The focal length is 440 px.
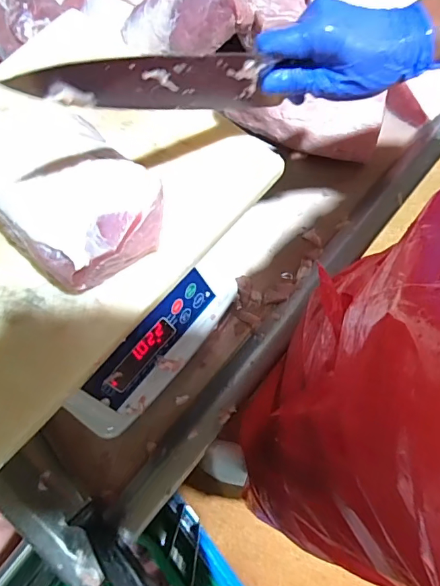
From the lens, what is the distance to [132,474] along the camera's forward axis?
504 millimetres

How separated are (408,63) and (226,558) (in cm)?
129.1

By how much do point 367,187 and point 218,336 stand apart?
286 millimetres

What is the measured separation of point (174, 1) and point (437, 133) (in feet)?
1.32

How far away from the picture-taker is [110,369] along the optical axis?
0.44 meters

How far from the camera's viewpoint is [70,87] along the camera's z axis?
0.825ft

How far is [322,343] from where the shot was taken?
13.74 inches

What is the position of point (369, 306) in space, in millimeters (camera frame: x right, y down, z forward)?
(87, 8, 261)

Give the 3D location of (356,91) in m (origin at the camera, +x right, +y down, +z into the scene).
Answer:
(0.110, -0.162, 0.347)

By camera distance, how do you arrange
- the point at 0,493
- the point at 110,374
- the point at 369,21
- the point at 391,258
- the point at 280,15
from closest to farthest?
the point at 391,258 → the point at 369,21 → the point at 110,374 → the point at 0,493 → the point at 280,15

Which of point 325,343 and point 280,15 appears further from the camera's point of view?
point 280,15

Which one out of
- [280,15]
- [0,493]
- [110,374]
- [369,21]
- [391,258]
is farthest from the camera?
[280,15]

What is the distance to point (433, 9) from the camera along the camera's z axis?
332mm

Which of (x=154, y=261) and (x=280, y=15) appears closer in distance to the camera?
(x=154, y=261)

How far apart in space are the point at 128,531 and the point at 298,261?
0.37 m

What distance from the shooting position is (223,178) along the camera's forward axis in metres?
0.42

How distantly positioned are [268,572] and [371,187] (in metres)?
1.14

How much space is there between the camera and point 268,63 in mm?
337

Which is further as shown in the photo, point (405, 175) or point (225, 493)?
point (225, 493)

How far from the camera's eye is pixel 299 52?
329mm

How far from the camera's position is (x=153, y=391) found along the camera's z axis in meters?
0.49

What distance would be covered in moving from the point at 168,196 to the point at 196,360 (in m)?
0.21

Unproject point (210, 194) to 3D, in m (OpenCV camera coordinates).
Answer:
(-0.009, -0.095, 0.416)
